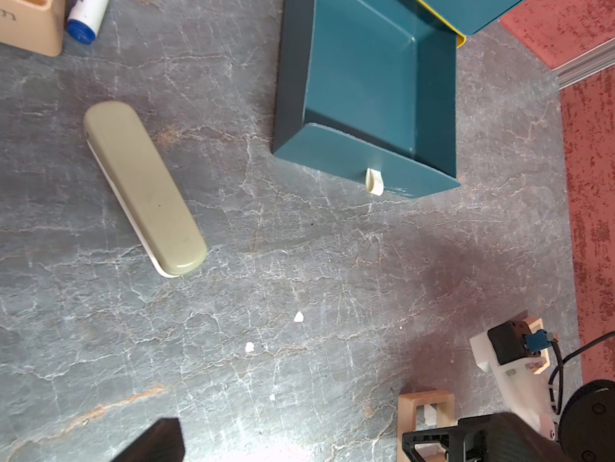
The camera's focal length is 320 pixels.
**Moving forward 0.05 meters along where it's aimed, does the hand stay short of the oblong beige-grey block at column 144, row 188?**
Yes.

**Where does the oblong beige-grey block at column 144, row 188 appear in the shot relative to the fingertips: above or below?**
Above.

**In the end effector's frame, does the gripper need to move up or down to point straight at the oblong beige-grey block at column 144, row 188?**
Up.

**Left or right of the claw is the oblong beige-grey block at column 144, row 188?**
Left.

